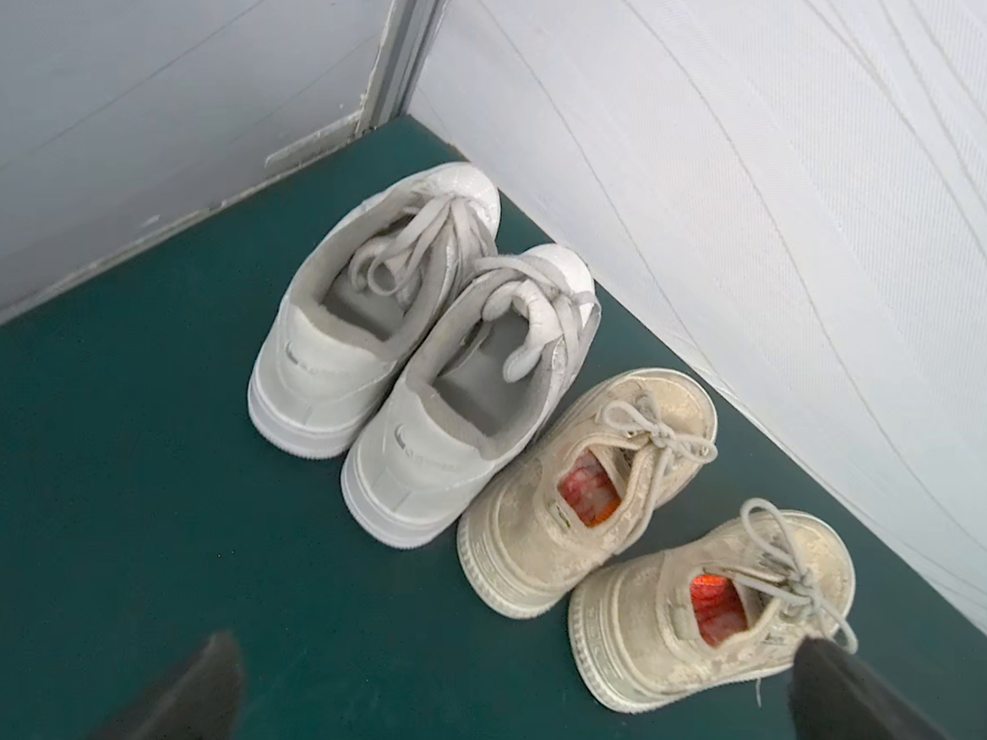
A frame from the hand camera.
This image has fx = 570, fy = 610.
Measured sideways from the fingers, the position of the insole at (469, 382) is 27 mm to the left.
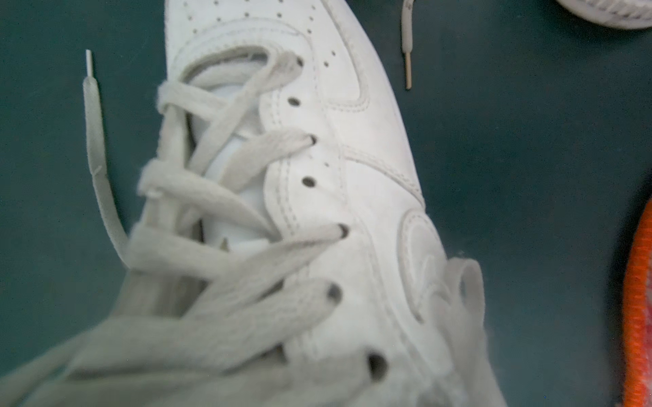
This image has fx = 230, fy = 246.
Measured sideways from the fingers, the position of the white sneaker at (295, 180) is 15 mm to the left.
